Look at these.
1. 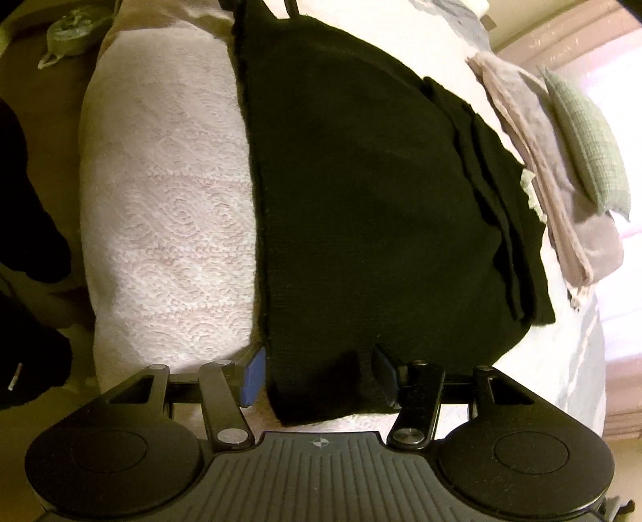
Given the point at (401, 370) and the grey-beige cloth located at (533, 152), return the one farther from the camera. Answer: the grey-beige cloth located at (533, 152)
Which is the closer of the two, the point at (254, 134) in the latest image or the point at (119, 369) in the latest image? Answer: the point at (119, 369) in the latest image
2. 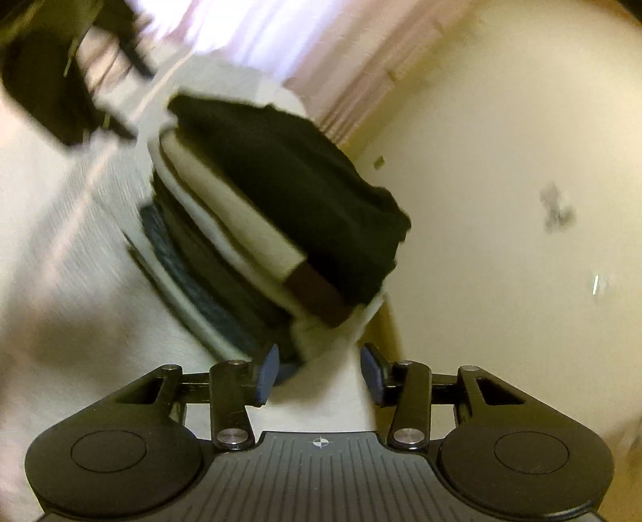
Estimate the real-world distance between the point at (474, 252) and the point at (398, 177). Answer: approx. 0.690 meters
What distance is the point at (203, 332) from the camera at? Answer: approx. 0.372 meters
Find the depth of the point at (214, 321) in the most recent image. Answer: approx. 0.359 meters
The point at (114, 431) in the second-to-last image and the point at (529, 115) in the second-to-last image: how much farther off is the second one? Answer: approx. 0.489 meters
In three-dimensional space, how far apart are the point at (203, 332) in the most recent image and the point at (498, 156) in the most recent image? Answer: approx. 1.311 meters
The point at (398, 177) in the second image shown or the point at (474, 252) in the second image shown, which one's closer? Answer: the point at (474, 252) in the second image shown
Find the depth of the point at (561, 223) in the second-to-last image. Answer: approx. 0.534 meters
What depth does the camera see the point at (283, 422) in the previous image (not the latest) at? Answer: approx. 0.133 meters
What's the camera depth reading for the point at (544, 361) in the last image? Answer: approx. 0.754 meters
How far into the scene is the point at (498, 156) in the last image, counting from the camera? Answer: approx. 1.033 meters
